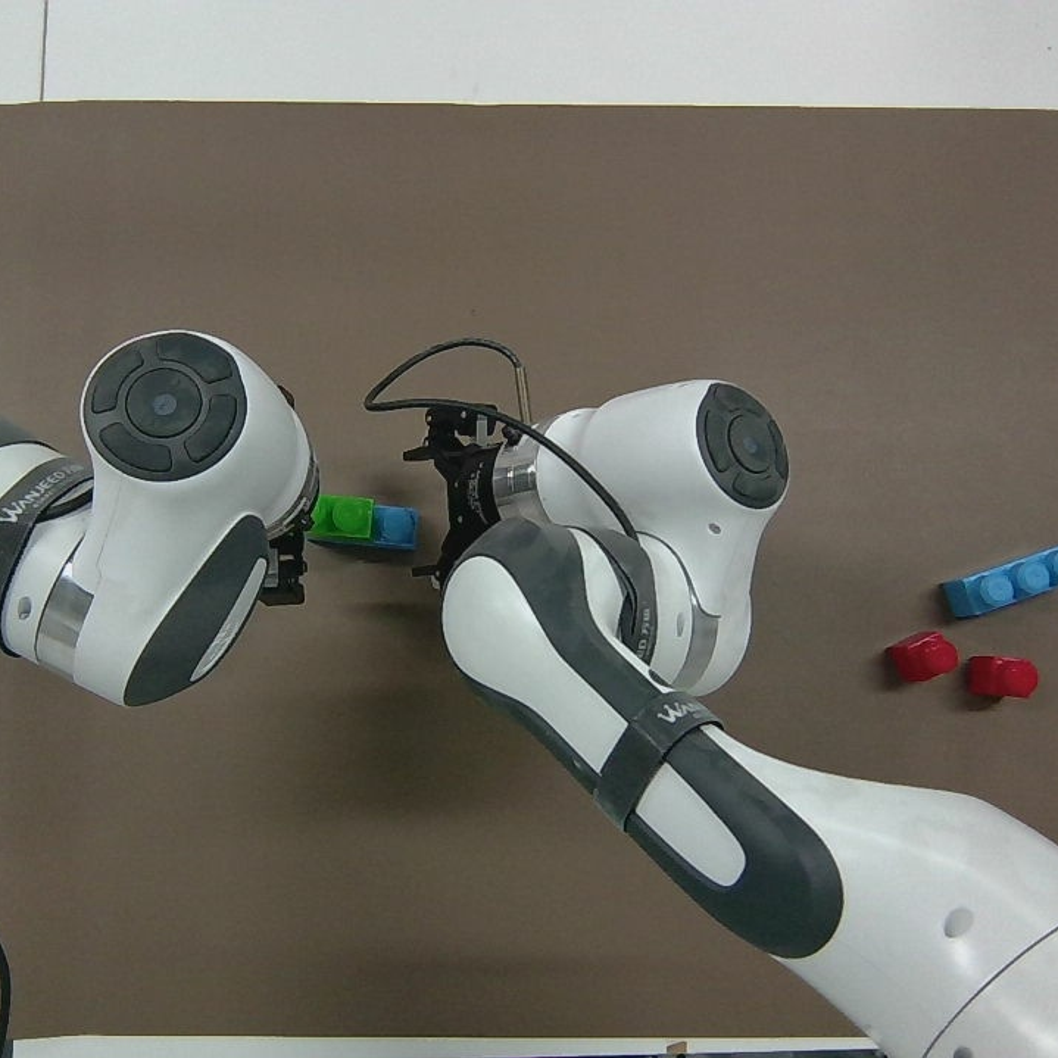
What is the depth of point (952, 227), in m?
0.885
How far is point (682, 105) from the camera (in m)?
0.895
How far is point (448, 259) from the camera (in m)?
0.885
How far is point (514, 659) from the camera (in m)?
0.490
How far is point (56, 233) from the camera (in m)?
0.886
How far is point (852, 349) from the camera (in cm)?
87.9
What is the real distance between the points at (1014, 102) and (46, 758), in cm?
102.1
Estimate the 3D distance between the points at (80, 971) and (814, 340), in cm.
81.0
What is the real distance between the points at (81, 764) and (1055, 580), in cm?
81.0
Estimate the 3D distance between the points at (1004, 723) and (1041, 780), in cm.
5.5
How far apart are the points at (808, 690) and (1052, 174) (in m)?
0.507
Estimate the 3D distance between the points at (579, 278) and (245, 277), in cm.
29.3
